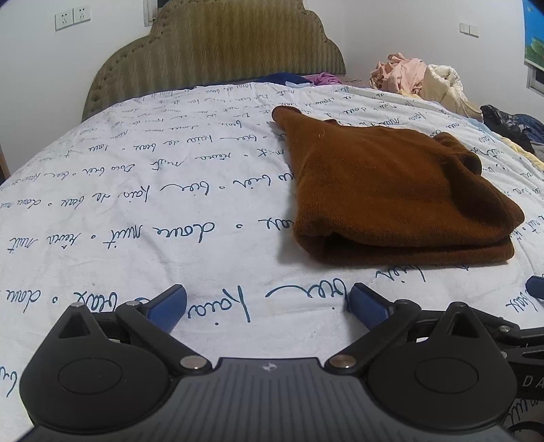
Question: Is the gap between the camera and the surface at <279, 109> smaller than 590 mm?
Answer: Yep

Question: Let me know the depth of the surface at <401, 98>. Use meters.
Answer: About 0.548 m.

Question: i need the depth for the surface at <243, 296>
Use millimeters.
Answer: Its depth is about 137 mm.

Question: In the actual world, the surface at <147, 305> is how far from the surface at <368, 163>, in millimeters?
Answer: Around 177 mm.

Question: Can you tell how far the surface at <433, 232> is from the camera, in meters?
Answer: Maybe 0.144 m.

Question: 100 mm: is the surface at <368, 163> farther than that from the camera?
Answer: Yep

